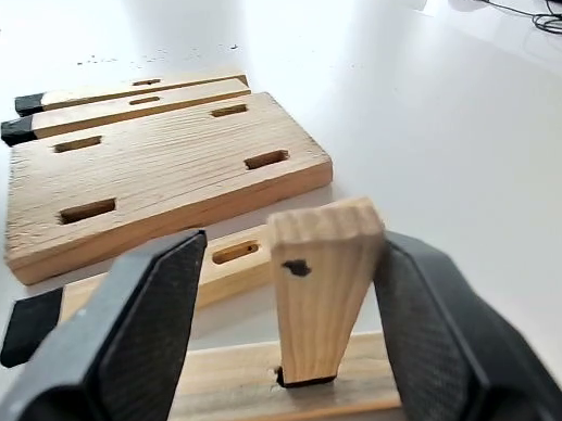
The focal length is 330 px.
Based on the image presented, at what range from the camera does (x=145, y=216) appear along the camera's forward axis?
0.226 m

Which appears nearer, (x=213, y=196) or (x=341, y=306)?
(x=341, y=306)

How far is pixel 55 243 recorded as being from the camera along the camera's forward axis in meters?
0.207

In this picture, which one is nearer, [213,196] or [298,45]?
[213,196]

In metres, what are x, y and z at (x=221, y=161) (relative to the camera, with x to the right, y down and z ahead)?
(-0.048, -0.040, 0.271)

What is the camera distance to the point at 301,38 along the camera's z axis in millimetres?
517

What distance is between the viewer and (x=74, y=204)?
23.4cm

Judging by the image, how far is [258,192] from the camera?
9.96 inches

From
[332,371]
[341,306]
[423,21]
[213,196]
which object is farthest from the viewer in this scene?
[423,21]

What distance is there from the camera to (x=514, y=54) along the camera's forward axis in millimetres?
484

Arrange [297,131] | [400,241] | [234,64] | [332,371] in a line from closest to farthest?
[400,241] → [332,371] → [297,131] → [234,64]

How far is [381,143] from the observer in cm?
32.3

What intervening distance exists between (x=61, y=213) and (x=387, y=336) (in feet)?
0.755

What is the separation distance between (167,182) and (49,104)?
0.194 meters

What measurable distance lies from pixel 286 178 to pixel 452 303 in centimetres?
20.5

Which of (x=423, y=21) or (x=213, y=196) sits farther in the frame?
(x=423, y=21)

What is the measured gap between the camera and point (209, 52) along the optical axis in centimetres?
47.8

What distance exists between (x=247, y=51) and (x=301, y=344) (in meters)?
0.460

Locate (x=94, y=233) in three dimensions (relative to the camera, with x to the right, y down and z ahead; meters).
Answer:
(-0.117, 0.015, 0.213)

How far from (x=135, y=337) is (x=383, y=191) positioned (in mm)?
244

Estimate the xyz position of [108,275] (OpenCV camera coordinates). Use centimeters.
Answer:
(-3.6, 1.4, 7.0)

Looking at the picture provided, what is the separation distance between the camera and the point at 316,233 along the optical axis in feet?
0.269

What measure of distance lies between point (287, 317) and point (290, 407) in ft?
0.233
